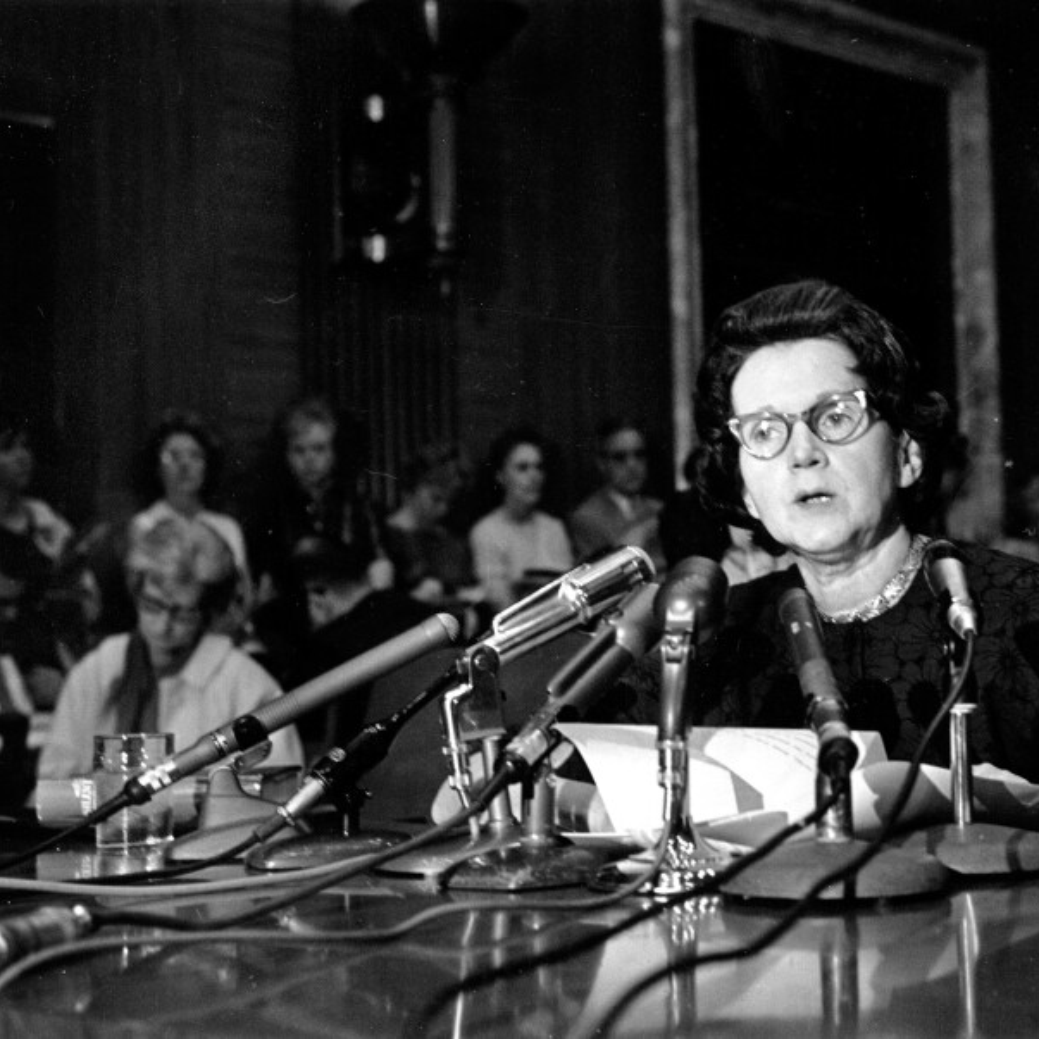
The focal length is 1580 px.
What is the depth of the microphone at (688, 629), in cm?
104.8
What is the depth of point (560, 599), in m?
1.170
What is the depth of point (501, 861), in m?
1.182
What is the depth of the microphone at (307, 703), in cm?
122.5
